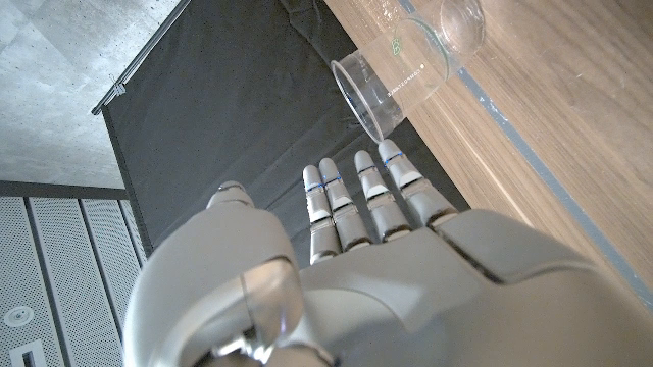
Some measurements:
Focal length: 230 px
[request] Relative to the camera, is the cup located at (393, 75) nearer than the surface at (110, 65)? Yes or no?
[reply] yes
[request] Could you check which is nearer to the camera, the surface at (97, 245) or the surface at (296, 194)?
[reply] Between the surface at (296, 194) and the surface at (97, 245), the nearer to the camera turns out to be the surface at (296, 194).
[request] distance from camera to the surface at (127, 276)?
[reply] The distance from the camera to the surface at (127, 276) is 128.5 cm.
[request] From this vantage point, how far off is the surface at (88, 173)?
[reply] The surface at (88, 173) is at a depth of 128.2 cm.
